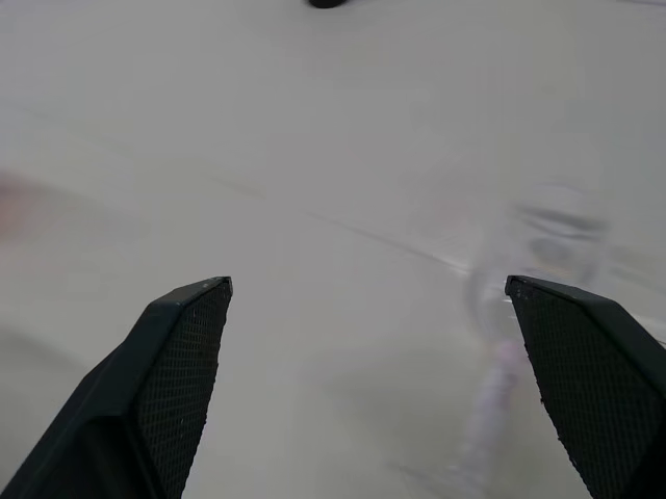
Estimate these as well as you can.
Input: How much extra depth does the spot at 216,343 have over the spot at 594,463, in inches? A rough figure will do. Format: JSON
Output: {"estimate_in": 1}
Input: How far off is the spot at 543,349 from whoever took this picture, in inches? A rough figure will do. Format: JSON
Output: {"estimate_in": 3}
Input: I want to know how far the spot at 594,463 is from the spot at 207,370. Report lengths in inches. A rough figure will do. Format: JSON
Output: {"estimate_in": 3}
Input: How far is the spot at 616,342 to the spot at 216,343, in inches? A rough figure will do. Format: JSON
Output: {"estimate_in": 3}
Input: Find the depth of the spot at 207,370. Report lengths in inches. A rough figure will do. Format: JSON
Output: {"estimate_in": 3}
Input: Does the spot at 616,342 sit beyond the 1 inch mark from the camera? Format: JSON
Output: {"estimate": true}
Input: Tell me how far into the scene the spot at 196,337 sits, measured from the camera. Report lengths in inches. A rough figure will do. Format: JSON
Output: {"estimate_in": 3}
